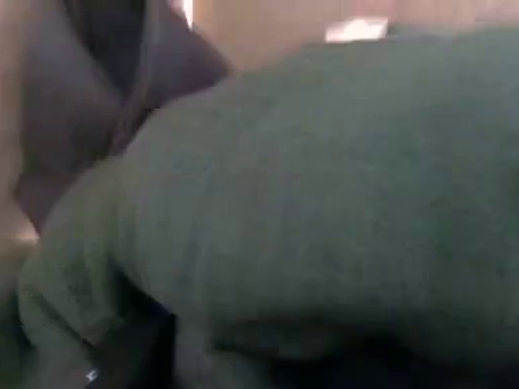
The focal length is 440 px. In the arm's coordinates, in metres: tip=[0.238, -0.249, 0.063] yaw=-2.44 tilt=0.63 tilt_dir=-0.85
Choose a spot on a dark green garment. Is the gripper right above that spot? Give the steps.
Dark green garment: at (369, 203)
Spot straight below the gripper: (240, 320)
Gap right in the picture ≈ 0.016 m
Gap up in the picture ≈ 0.013 m
Picture right, in the arm's axes = (cos(yaw), sin(yaw)) = (cos(-2.44), sin(-2.44)) = (-0.764, -0.645)
Picture up, in the arm's axes = (-sin(yaw), cos(yaw)) = (0.645, -0.764)
Move = gap right × picture right + gap up × picture up = 0.016 × (-0.764, -0.645) + 0.013 × (0.645, -0.764) = (-0.004, -0.020) m
Target = tip + move = (0.238, -0.249) + (-0.004, -0.020) = (0.234, -0.269) m
Length of the move = √((-0.004)² + (-0.020)²) = 0.02040 m
Lined up (within 0.02 m)? 0.02040 ≥ 0.02, so no
